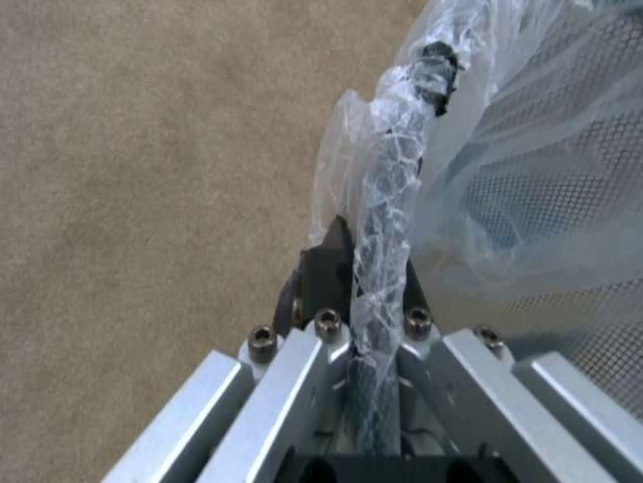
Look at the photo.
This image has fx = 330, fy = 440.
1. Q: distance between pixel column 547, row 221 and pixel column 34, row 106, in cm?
About 58.0 centimeters
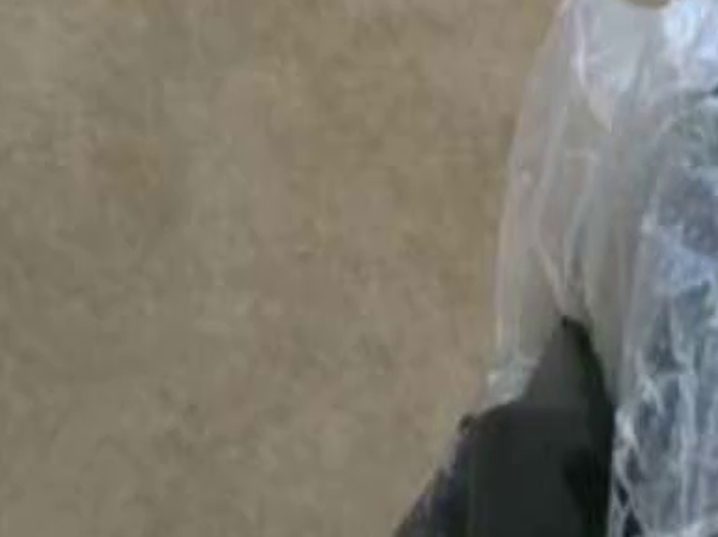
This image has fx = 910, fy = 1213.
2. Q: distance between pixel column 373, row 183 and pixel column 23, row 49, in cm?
About 19.4 centimeters
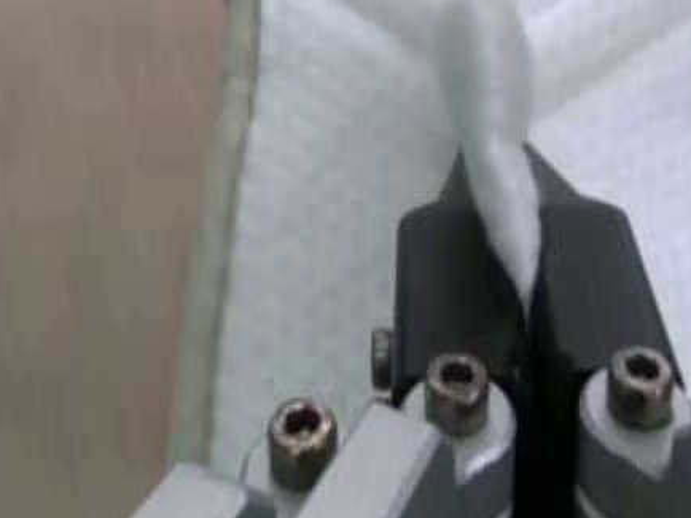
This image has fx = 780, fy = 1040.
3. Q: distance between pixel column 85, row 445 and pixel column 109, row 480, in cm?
About 2.7 centimeters
